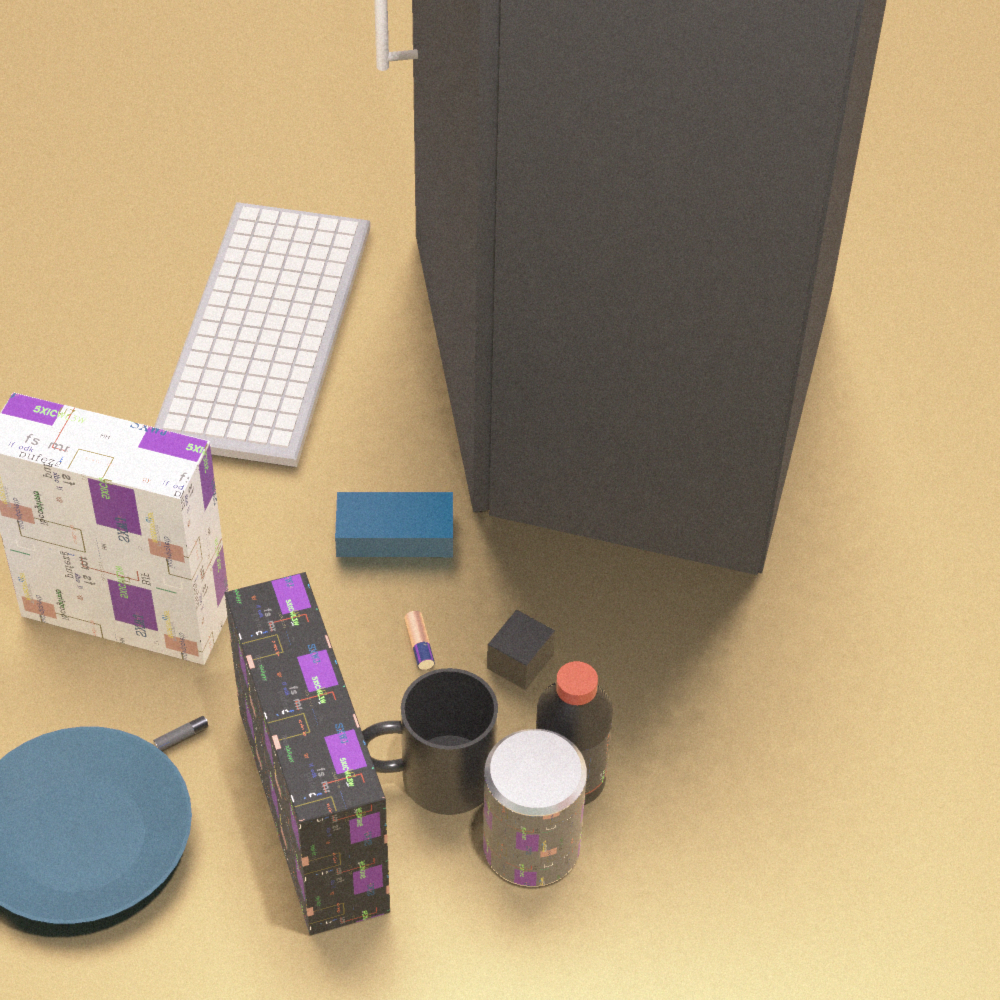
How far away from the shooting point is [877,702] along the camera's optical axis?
1797 mm

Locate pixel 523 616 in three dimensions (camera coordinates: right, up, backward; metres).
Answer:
(0.019, -0.094, -1.802)

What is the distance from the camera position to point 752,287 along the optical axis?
162.5cm

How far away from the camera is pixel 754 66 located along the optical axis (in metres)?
1.47

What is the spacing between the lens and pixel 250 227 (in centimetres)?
210.3

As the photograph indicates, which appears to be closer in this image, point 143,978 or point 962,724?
point 143,978

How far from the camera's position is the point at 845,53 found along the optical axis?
144.6 centimetres

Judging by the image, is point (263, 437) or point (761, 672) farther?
point (263, 437)

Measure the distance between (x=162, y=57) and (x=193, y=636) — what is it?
0.76 m

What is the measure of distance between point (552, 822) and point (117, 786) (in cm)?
35.3

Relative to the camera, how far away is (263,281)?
6.758 ft

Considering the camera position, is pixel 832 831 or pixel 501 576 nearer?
pixel 832 831

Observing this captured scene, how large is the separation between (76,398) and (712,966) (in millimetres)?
765

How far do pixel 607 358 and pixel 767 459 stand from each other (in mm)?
154

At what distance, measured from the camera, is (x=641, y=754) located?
5.780 feet

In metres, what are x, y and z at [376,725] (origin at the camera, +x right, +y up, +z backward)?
(-0.092, -0.169, -1.679)

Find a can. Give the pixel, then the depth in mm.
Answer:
[533,807], 1602 mm

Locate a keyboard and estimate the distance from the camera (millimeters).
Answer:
(265, 332), 2018 millimeters

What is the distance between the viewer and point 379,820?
61.57 inches
